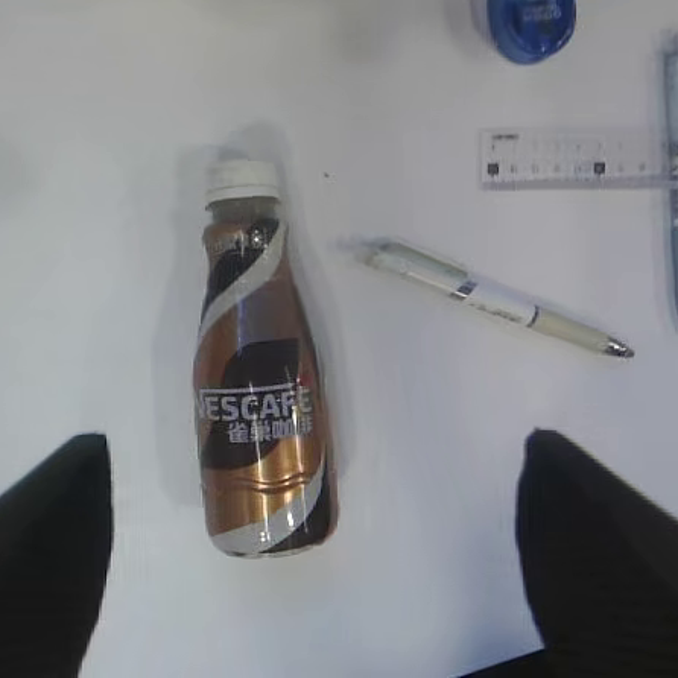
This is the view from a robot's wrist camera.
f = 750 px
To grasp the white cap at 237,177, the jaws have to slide left.
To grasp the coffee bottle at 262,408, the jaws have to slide left.
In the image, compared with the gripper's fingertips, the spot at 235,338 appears higher.
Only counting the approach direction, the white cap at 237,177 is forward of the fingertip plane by 21 centimetres.
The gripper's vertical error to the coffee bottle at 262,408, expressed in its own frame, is 8 centimetres down.
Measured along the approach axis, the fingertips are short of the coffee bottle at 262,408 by 16 centimetres.
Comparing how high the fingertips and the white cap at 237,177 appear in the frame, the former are lower.
